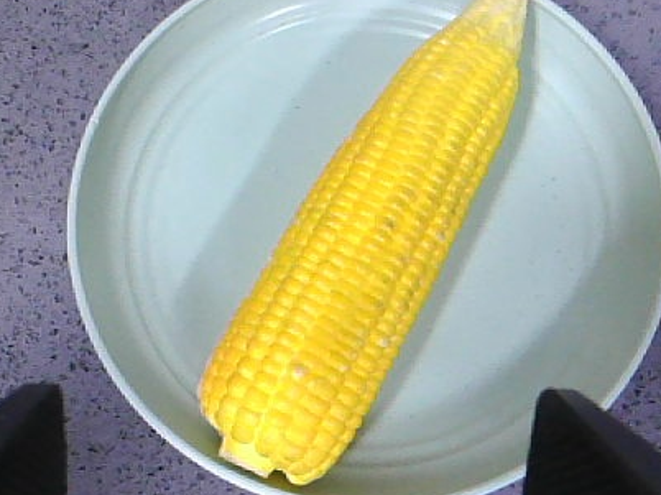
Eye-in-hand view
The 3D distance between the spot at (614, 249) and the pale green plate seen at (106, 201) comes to 168 millimeters.
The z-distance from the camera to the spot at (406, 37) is 298 millimeters.
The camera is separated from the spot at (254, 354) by 225 millimeters.
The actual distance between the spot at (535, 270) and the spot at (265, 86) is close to 115 millimeters.
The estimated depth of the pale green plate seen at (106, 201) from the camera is 273 millimeters.
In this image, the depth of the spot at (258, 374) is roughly 222 millimeters.
